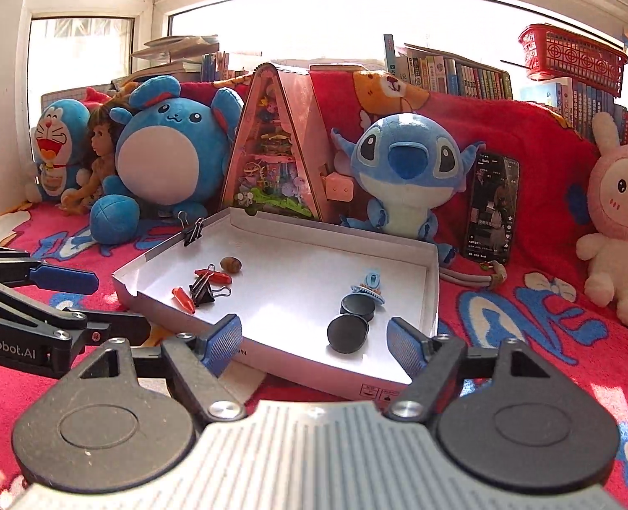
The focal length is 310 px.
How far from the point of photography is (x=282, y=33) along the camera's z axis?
0.628 meters

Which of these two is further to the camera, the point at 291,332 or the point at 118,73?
the point at 118,73

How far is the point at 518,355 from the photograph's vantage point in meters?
0.074

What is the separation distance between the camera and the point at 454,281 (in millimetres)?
352

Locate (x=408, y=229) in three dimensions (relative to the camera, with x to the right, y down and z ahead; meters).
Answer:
(0.118, -0.032, 0.379)

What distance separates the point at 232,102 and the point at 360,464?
18.35 inches

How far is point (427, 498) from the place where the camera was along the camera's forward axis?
0.109 feet

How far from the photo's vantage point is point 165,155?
0.404m

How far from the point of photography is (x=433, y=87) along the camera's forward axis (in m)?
0.441

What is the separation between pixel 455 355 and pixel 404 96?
1.461ft

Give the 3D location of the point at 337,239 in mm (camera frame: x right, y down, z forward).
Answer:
(30, -20, 403)

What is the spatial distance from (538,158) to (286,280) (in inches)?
15.76

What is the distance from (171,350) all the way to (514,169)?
0.478m

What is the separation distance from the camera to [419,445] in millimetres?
45

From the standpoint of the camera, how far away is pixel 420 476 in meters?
0.038

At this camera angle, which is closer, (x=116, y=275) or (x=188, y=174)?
(x=116, y=275)

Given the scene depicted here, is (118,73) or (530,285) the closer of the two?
(530,285)

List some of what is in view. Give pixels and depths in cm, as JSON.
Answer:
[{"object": "phone", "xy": [493, 208], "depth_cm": 39.7}, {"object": "black binder clip", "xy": [204, 293], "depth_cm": 29.0}, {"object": "blue hair clip", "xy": [369, 285], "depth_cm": 32.1}, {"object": "shallow white box lid", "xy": [278, 365], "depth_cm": 21.7}, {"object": "brown nut", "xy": [231, 265], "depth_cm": 33.7}]
